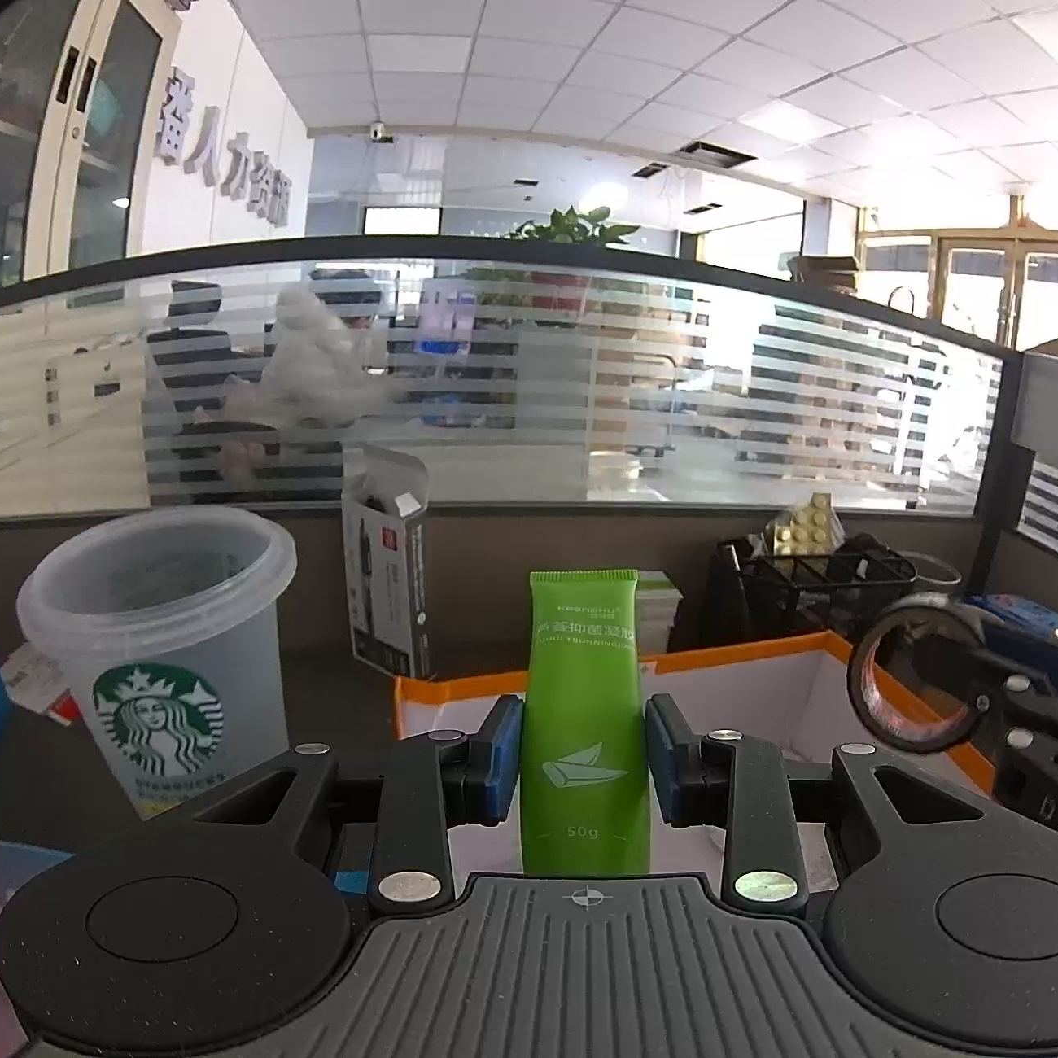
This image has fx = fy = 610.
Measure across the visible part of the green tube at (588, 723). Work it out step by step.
Actual size ≈ 2.5 cm
Edge pixels: (524, 725), (642, 722)
Size in pixels = √((642 − 524)² + (725 − 722)²) = 118 px
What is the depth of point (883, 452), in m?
0.585
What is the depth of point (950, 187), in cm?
344.4
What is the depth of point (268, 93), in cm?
231.0
